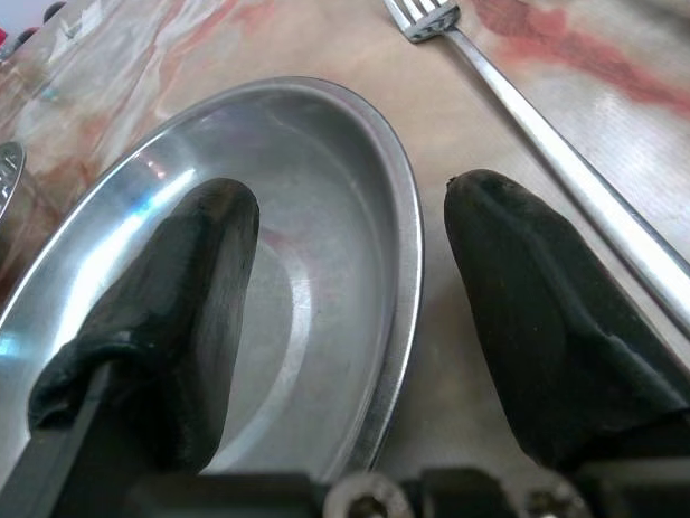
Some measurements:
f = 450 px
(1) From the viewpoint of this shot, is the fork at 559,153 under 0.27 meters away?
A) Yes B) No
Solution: A
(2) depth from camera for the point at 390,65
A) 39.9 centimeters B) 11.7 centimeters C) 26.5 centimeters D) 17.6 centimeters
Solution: D
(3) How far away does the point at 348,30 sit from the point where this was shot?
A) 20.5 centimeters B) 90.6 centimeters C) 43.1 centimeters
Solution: A
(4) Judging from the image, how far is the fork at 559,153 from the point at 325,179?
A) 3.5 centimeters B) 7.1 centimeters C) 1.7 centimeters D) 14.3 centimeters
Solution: B
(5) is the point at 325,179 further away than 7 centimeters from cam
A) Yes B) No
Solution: A
